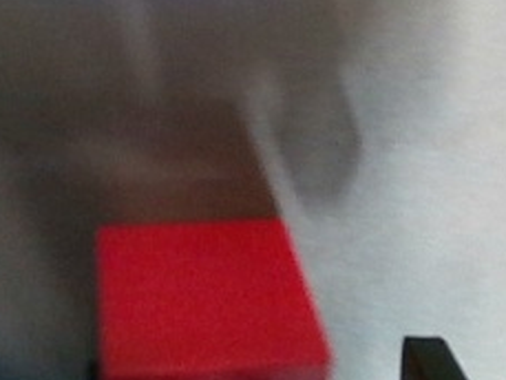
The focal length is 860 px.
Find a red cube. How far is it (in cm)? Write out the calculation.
Location: (213, 350)
Edge pixels: (101, 373), (331, 365)
Size in the image = sqrt((331 - 101)^2 + (373 - 365)^2) = 230 px
True size: about 3.3 cm
Depth = focal length * true size / size in the image = 860 * 3.3 / 230 = 12.3 cm
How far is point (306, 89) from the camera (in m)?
0.142
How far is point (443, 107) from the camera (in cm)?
14.8
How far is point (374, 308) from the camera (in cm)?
17.5
